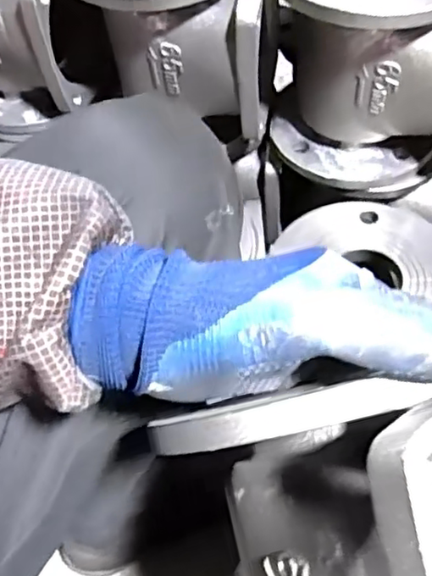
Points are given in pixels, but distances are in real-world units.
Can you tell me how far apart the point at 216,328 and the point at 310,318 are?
3.3cm

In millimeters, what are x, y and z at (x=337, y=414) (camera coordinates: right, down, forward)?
(46, 48, 234)

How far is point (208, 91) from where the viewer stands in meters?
0.583

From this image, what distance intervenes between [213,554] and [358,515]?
1.391ft

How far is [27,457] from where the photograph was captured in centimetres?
30.2

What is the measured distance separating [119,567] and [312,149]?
45.1 cm

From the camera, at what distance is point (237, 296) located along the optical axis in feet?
0.724

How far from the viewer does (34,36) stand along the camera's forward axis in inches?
23.03

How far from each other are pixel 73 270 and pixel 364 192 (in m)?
0.445

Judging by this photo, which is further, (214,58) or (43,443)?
(214,58)

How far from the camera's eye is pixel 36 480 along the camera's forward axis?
31.1 cm

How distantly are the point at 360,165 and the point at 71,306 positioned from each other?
0.440 meters

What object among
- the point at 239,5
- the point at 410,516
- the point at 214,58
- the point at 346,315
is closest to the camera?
the point at 410,516

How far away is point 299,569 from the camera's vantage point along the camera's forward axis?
9.88 inches

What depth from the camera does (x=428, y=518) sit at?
191mm

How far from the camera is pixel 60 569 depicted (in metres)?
0.630

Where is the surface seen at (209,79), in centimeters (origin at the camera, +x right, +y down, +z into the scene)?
(-0.6, -19.8, 57.1)

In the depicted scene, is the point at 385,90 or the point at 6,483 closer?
the point at 6,483

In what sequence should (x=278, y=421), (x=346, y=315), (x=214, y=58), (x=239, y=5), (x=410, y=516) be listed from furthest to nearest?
(x=214, y=58) > (x=239, y=5) > (x=278, y=421) > (x=346, y=315) > (x=410, y=516)

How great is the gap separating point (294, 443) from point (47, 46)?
1.596ft

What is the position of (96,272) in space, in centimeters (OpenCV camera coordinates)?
(-4.6, -0.6, 23.5)

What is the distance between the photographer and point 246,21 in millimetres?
495

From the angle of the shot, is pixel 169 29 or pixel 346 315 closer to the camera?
pixel 346 315
